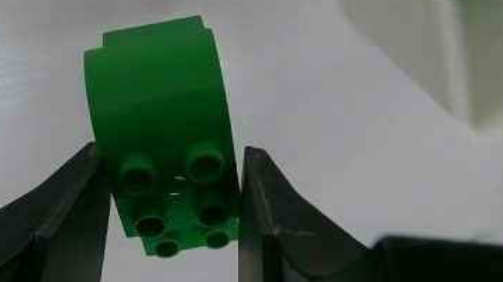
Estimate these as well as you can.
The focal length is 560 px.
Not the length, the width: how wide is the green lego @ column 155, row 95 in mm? Approx. 31 mm
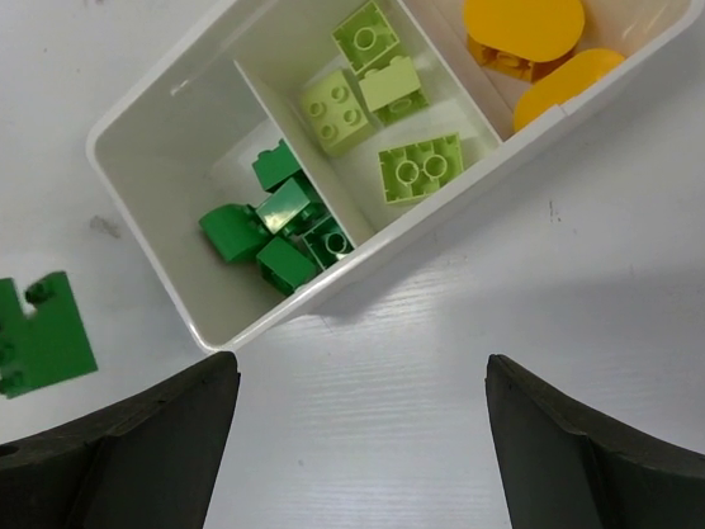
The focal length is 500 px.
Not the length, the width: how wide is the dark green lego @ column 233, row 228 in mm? Approx. 33 mm
